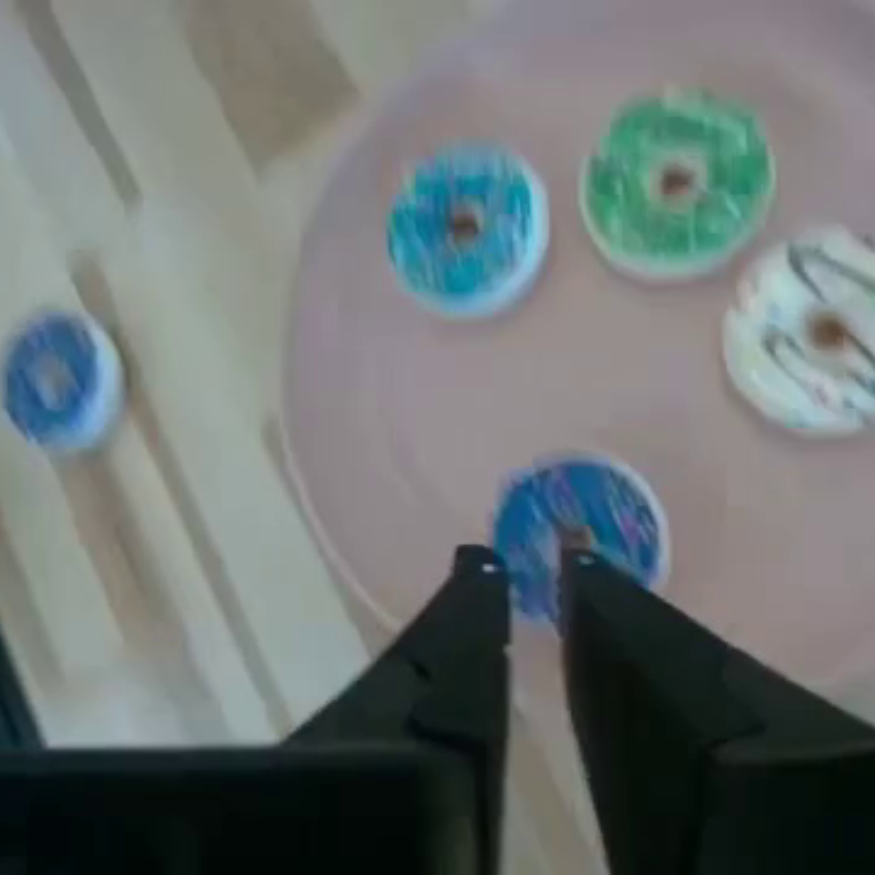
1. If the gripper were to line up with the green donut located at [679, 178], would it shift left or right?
right
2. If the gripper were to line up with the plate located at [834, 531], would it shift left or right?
right
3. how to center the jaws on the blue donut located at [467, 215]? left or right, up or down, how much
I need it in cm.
0.8 left, 3.8 up
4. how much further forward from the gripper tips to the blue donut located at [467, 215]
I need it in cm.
13.5
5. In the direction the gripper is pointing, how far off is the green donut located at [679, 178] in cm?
11.6
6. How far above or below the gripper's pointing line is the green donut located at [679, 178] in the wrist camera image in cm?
4.9 up
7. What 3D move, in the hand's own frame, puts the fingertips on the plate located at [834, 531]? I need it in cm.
8.0 right, 3.0 down, 7.4 forward
